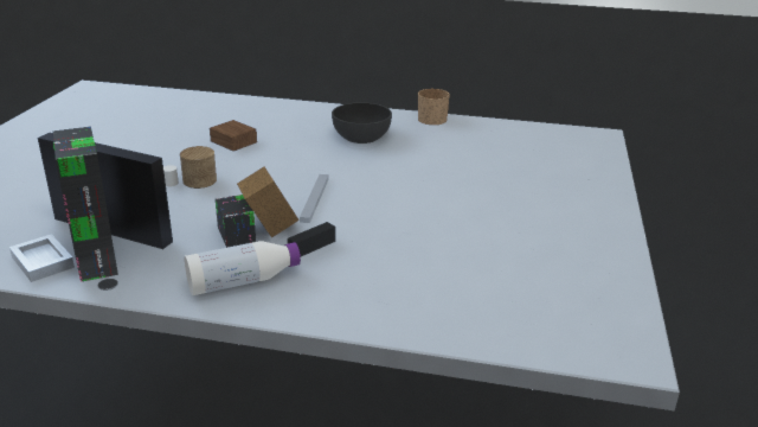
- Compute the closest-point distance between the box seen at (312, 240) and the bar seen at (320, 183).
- 48 mm
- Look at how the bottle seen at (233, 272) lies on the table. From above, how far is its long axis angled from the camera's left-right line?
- 24°
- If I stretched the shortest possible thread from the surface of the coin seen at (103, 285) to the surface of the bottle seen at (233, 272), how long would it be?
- 88 mm
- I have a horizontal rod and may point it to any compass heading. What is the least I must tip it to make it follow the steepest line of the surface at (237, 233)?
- 90°
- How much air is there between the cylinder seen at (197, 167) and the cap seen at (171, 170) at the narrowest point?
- 7 mm
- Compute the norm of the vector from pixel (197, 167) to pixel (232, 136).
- 152 mm
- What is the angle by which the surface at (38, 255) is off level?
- 1°
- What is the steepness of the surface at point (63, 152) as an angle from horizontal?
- 2°
